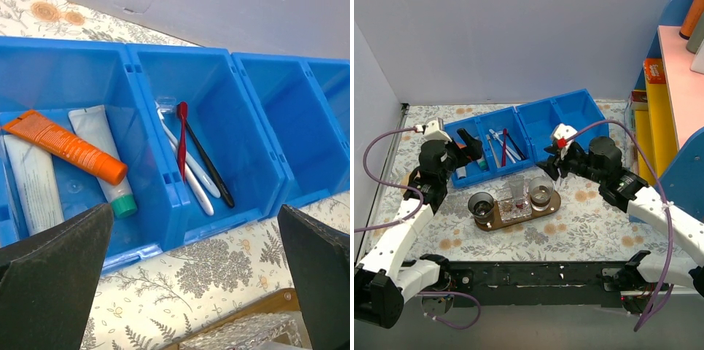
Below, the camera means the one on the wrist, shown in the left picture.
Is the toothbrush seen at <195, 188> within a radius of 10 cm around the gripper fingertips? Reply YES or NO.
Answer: NO.
